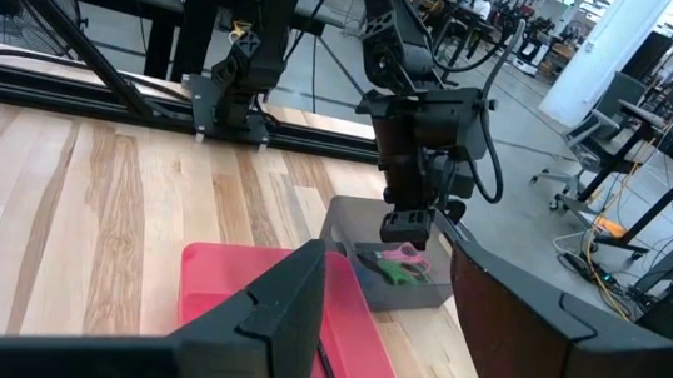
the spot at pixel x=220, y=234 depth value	20.8 inches.
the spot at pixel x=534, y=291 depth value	2.8 inches.
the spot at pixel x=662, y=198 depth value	112.7 inches.
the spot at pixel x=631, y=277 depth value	117.8 inches.
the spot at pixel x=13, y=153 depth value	19.9 inches.
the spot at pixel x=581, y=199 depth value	137.0 inches.
